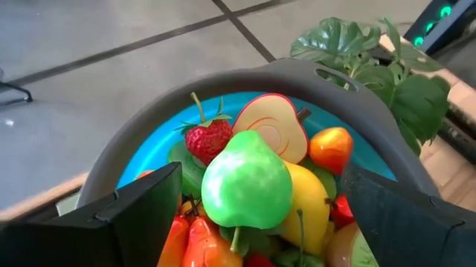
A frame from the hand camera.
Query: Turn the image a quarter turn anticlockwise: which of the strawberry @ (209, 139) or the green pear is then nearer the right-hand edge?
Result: the green pear
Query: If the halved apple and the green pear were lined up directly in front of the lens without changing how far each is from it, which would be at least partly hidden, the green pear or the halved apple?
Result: the halved apple
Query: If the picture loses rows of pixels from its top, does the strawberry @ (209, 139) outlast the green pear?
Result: no
